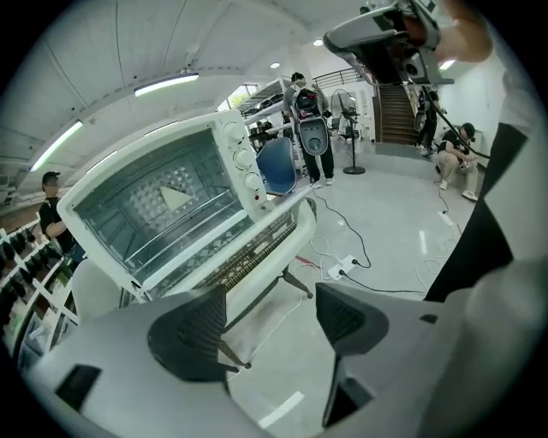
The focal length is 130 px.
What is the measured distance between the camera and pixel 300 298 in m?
0.72

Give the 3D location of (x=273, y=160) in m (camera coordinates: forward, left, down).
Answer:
(1.131, 0.003, -0.559)

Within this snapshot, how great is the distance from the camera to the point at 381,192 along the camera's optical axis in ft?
4.63

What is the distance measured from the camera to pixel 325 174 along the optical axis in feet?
6.42

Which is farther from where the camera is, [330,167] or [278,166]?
[330,167]

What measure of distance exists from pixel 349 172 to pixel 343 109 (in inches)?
44.89

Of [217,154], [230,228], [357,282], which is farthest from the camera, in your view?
[357,282]

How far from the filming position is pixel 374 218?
1075 millimetres

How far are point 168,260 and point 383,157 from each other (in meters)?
3.11

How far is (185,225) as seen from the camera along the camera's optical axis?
1.369ft

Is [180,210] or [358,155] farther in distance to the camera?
[358,155]

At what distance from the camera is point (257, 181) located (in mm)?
314

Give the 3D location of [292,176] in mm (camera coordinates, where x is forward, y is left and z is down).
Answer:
(1139, -170, -402)

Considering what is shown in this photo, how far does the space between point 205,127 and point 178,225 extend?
36.5cm

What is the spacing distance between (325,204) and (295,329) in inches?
51.54

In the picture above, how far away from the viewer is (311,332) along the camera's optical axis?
0.55 m

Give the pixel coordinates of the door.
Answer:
(249, 249)

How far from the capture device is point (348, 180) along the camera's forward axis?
75.74 inches
